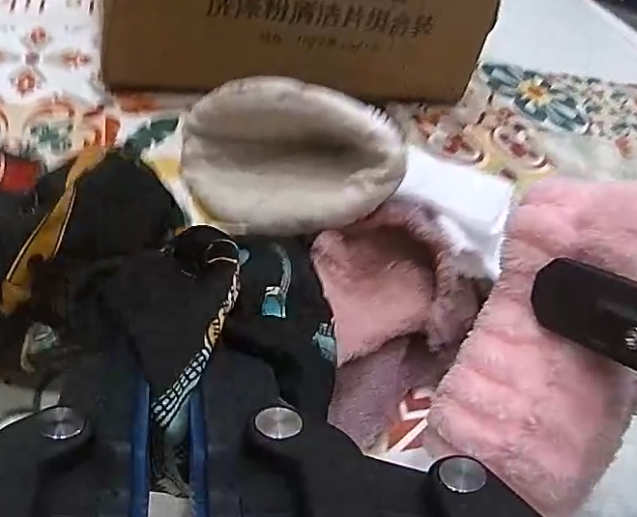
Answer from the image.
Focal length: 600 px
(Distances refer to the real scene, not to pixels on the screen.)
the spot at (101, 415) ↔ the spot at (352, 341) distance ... 11.6 cm.
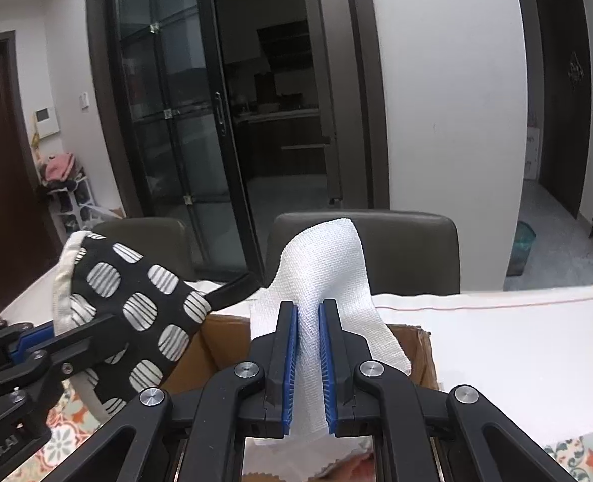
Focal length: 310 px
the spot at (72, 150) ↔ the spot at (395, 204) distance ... 206.5 cm.
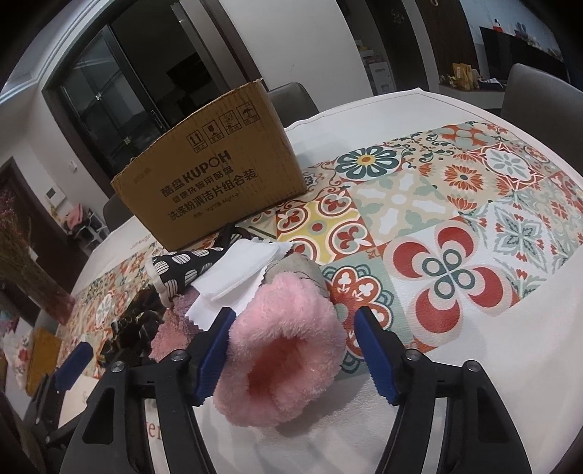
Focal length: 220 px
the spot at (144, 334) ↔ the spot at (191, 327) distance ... 7.2 cm.
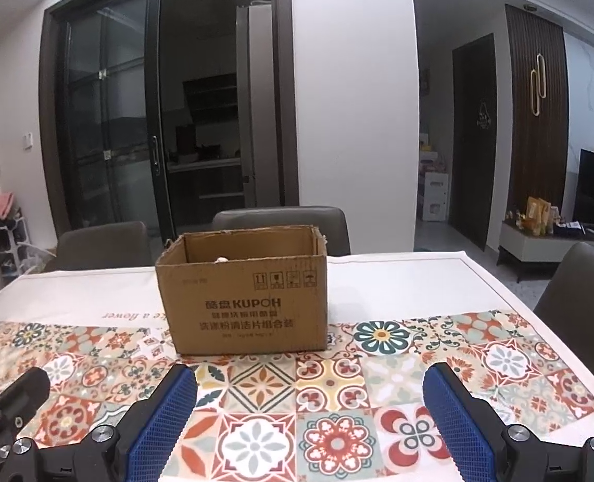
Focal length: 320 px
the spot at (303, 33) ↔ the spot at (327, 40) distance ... 12.0 cm.
